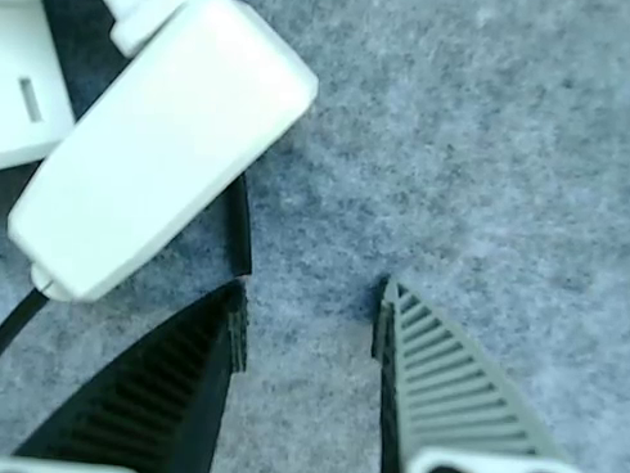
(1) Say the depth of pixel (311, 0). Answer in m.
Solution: 0.100
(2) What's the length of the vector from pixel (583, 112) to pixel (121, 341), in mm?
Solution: 100
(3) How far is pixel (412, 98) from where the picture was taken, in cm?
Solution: 10.6
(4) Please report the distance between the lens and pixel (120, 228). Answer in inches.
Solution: 3.1
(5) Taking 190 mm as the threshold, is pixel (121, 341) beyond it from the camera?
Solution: no
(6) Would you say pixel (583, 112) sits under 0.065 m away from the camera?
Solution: no
